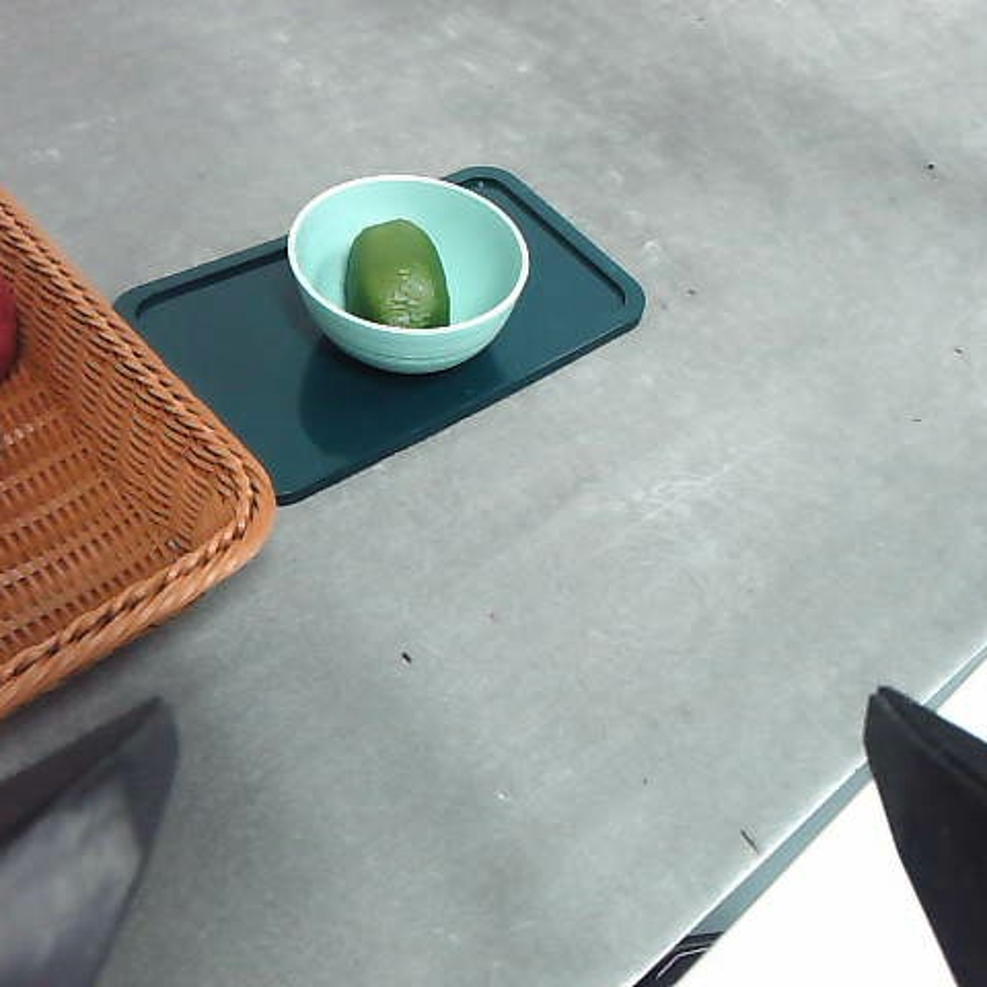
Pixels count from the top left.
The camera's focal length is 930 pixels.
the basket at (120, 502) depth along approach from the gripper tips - 28.6 cm
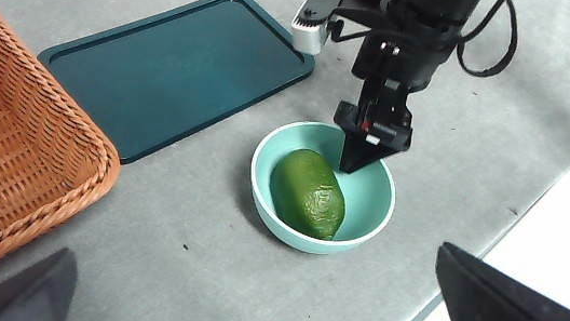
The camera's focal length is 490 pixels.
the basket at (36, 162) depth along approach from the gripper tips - 27.9 cm
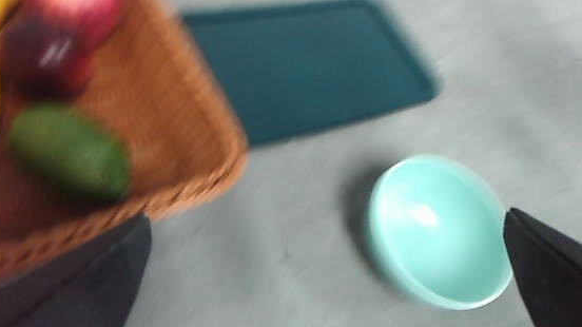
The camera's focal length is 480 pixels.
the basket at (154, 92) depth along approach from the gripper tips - 26.2 cm
